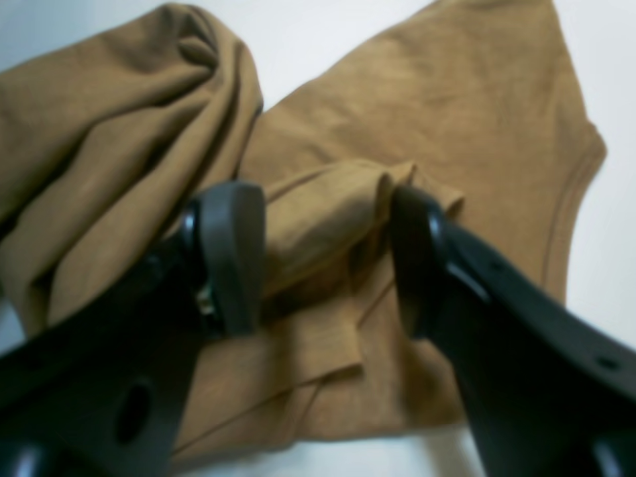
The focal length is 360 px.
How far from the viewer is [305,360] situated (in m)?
0.174

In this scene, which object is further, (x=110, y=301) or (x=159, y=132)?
(x=159, y=132)

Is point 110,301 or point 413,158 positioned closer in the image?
point 110,301

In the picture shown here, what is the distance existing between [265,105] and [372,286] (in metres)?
0.133

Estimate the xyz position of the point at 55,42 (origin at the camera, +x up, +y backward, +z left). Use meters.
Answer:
(0.159, -0.296, 0.212)

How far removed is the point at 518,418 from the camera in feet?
0.210

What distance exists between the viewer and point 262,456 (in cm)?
17.6

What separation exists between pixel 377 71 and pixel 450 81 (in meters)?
0.042

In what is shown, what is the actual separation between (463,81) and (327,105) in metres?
0.076

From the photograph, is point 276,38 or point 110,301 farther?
point 276,38

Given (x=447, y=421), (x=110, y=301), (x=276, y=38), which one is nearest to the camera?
(x=110, y=301)

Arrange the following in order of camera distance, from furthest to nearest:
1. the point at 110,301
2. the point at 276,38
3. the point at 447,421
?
the point at 276,38, the point at 447,421, the point at 110,301

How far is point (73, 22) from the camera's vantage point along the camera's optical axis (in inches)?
11.70

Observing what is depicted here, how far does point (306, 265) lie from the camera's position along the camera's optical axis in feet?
0.492

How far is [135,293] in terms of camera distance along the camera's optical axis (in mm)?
73

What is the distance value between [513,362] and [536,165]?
0.149 m

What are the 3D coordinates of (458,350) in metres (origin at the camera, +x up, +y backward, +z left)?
(-0.025, -0.081, -0.032)

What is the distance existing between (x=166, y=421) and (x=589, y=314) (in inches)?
6.75

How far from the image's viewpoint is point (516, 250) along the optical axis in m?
0.171

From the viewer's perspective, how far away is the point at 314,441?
0.565 ft

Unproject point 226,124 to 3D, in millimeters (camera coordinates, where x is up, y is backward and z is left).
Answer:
(63, -204, 51)

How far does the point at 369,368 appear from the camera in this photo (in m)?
0.171

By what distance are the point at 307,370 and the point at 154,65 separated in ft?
0.696
